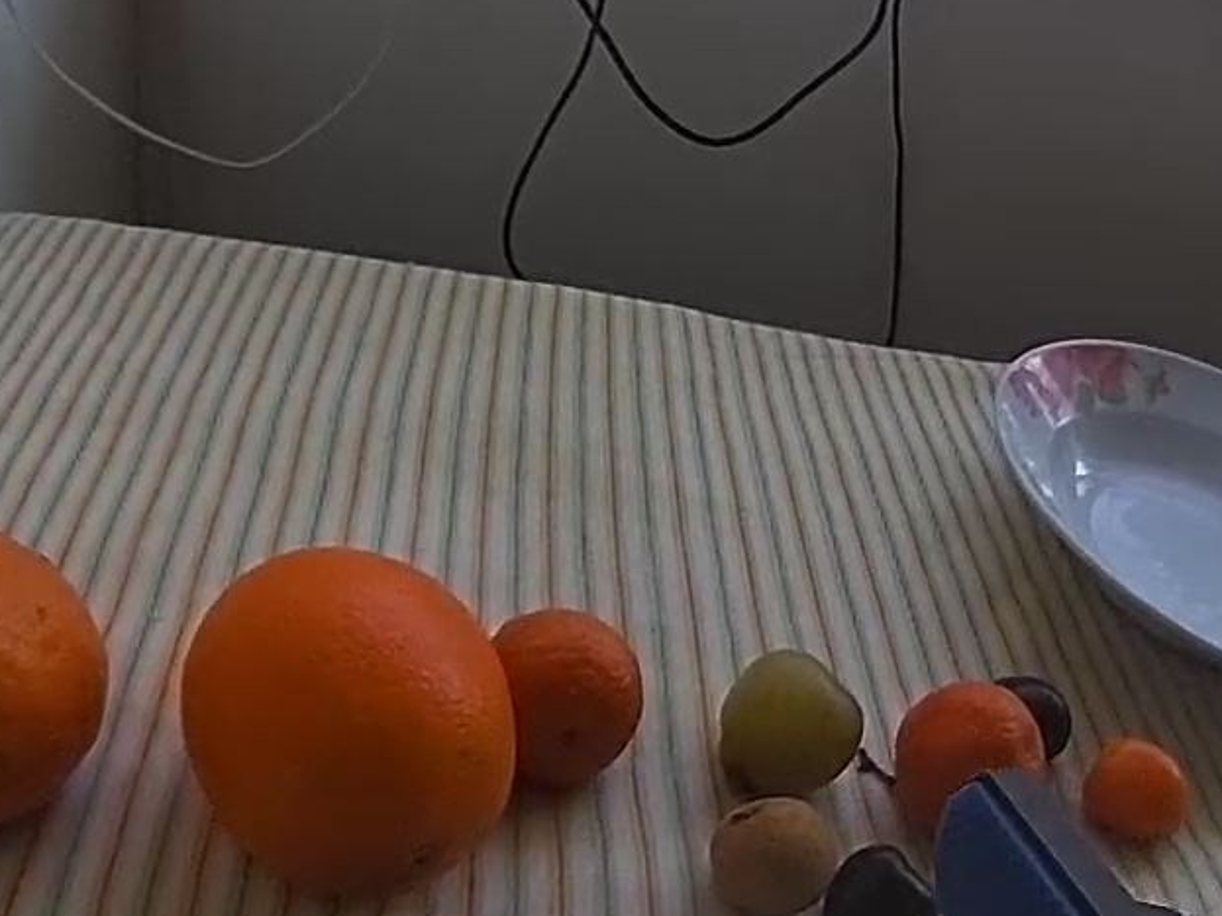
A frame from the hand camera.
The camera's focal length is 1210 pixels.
Question: Moving from the green fruit @ (789, 722) to the small orange fruit @ (571, 669), does the horizontal pixel coordinate increase? Answer in JSON.
Answer: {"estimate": "no"}

Question: A pointer held at the small orange fruit @ (571, 669) should indicate the green fruit @ (789, 722). Which way in the image does it aim horizontally, left or right? Answer in JSON.
Answer: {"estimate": "right"}

